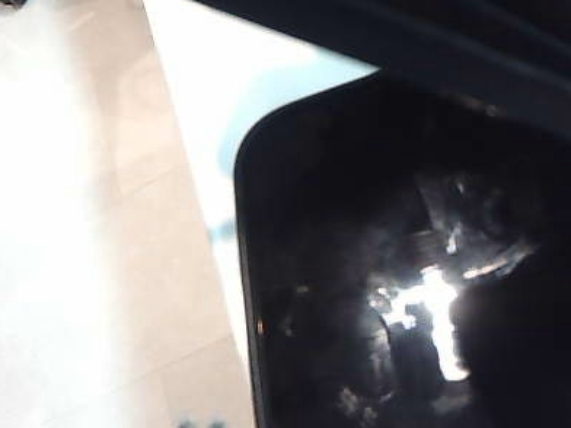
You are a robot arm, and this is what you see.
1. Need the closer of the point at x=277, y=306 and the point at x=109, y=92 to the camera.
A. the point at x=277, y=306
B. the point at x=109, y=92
A.
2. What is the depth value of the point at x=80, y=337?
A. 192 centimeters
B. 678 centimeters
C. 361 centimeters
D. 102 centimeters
D.
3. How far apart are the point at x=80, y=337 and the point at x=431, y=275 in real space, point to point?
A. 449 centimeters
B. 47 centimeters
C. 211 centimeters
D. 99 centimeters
D.
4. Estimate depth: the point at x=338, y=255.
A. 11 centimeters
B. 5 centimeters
A.
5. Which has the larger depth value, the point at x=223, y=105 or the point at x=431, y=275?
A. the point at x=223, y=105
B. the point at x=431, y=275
A.
